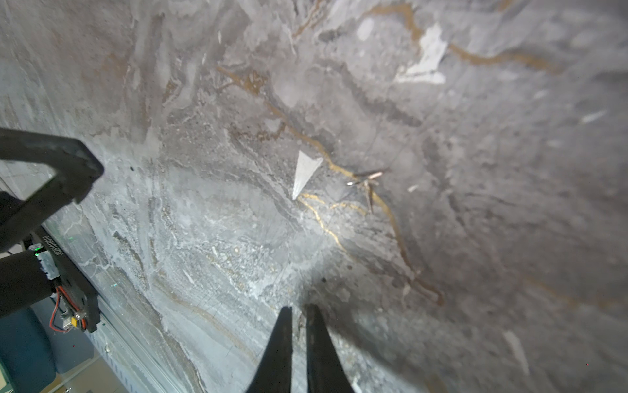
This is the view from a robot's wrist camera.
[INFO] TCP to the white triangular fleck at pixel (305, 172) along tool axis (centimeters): 2
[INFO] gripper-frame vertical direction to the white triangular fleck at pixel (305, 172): up
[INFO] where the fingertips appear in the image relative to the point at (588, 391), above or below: above
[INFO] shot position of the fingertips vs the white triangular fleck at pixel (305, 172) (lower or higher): lower
